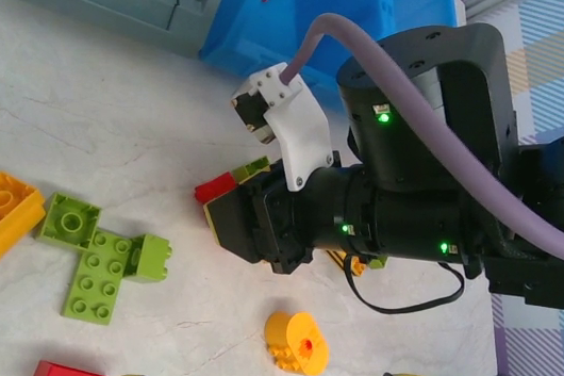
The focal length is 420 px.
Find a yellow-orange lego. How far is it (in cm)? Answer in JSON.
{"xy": [3, 210], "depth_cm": 24.5}
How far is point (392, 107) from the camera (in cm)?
17.9
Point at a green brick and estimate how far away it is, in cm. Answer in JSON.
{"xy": [69, 225], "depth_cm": 27.9}
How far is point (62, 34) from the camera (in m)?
0.307
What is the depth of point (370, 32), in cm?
39.7
